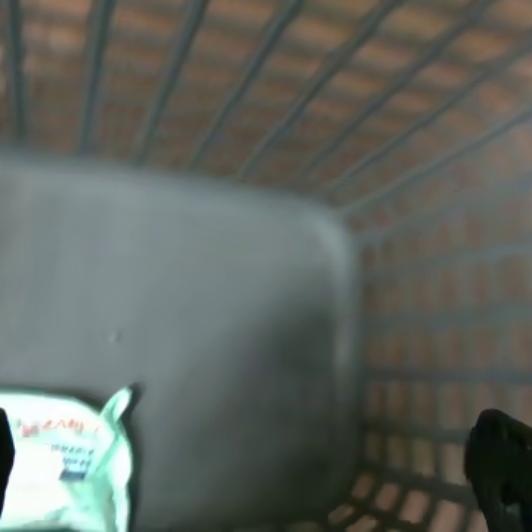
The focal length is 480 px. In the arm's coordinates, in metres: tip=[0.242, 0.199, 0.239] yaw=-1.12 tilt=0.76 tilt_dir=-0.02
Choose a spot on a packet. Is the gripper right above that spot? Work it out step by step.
Packet: pixel (71, 473)
Spot straight below the gripper: (92, 387)
Error right in the picture ≈ -0.012 m
Error up in the picture ≈ -0.044 m
Picture right, in the arm's axes = (cos(yaw), sin(yaw)) = (cos(-1.12), sin(-1.12)) = (0.436, -0.900)
Picture up, in the arm's axes = (-sin(yaw), cos(yaw)) = (0.900, 0.436)
Move = error right × picture right + error up × picture up = -0.012 × (0.436, -0.900) + (-0.044) × (0.900, 0.436) = (-0.045, -0.008) m
Goal = tip + move = (0.242, 0.199) + (-0.045, -0.008) = (0.197, 0.191) m
Length of the move = √((-0.045)² + (-0.008)²) = 0.046 m
Lined up (within 0.02 m)? 0.046 ≥ 0.02, so no
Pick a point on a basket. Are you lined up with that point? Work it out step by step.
Basket: pixel (319, 213)
Spot straight below the gripper: (92, 387)
Error right in the picture ≈ 0.162 m
Error up in the picture ≈ 0.131 m
Picture right, in the arm's axes = (cos(yaw), sin(yaw)) = (cos(-1.12), sin(-1.12)) = (0.436, -0.900)
Picture up, in the arm's axes = (-sin(yaw), cos(yaw)) = (0.900, 0.436)
Move = error right × picture right + error up × picture up = 0.162 × (0.436, -0.900) + 0.131 × (0.900, 0.436) = (0.189, -0.089) m
Goal = tip + move = (0.242, 0.199) + (0.189, -0.089) = (0.431, 0.110) m
Length of the move = √(0.189² + (-0.089)²) = 0.209 m
Lined up (within 0.02 m)? 0.209 ≥ 0.02, so no
